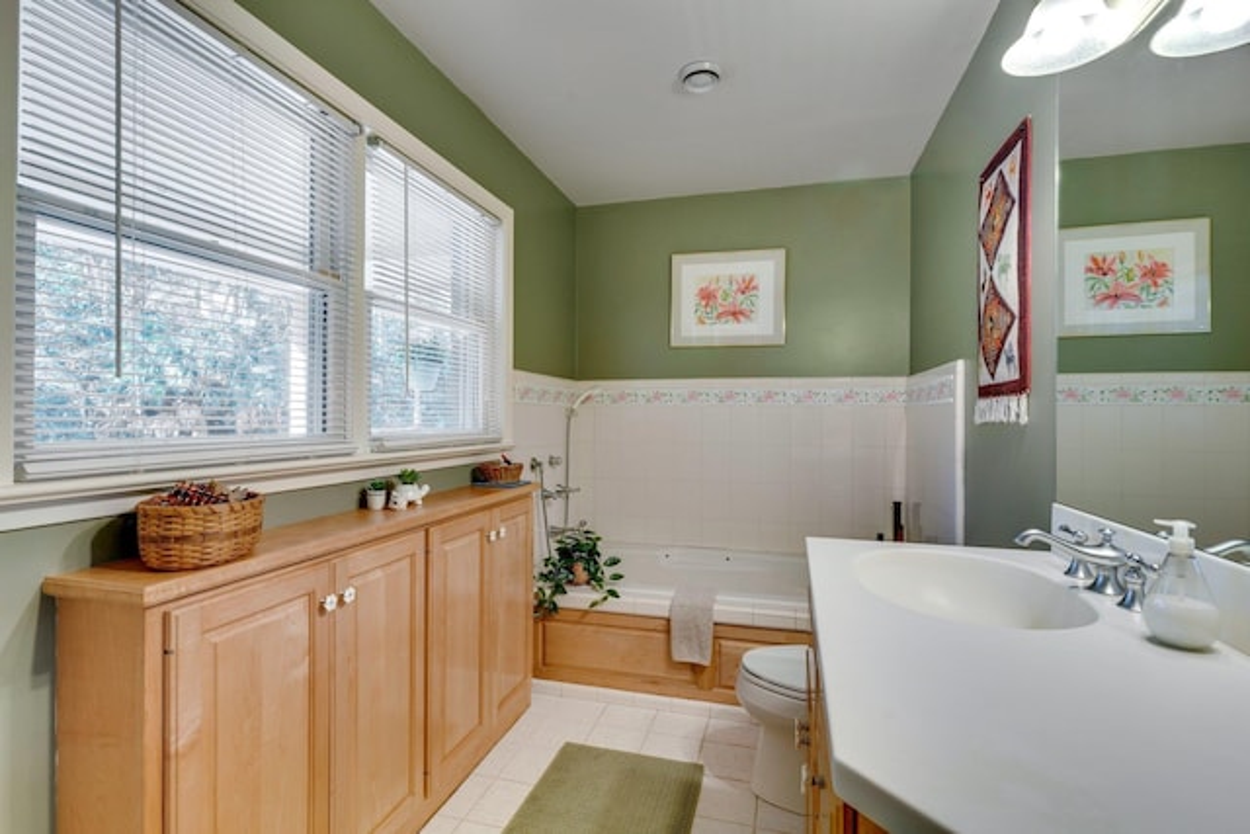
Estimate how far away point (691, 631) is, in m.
2.46
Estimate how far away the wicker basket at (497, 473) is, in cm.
234.2
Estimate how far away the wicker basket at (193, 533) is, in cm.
104.2
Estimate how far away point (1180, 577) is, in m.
0.85
